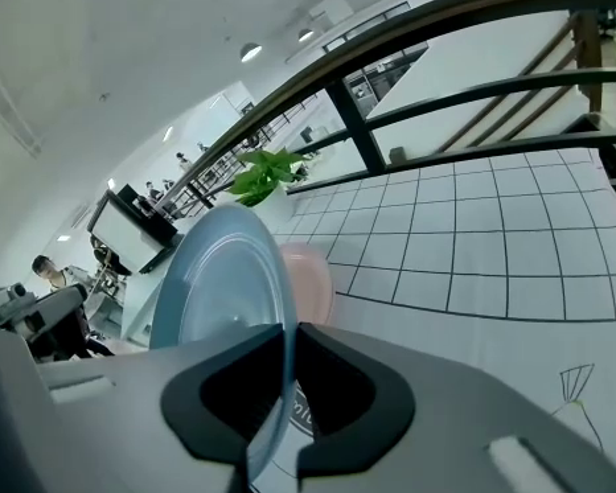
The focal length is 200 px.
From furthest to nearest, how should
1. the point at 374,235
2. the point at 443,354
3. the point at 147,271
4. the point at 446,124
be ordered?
1. the point at 446,124
2. the point at 147,271
3. the point at 374,235
4. the point at 443,354

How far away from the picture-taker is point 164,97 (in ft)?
9.10

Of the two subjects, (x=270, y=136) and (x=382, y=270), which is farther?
(x=270, y=136)

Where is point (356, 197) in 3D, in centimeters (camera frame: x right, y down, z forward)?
(10.9, -10.8, 43.0)

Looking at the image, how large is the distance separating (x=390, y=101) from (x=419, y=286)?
202.9 centimetres

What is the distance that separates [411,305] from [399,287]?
31 mm

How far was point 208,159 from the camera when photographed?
3.114 ft

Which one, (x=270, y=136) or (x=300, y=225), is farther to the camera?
(x=270, y=136)

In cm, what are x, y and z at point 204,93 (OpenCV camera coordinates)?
(-238.8, -351.2, 346.5)

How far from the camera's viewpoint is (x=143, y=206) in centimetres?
106.5

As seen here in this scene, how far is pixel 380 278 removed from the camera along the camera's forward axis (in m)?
0.28

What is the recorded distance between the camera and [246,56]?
9.596 feet

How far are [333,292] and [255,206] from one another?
0.30m

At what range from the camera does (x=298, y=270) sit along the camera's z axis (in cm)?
37.5

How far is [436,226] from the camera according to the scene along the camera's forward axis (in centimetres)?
27.5

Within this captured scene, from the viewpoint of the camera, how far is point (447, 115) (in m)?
1.41

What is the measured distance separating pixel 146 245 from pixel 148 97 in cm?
392.6

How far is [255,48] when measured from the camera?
2.80m

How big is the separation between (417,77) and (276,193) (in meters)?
1.84

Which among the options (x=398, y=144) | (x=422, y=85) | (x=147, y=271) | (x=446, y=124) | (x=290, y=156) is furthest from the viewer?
(x=398, y=144)

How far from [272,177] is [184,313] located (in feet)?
1.18

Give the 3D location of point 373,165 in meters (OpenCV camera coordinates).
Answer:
(0.228, -0.274, 0.634)
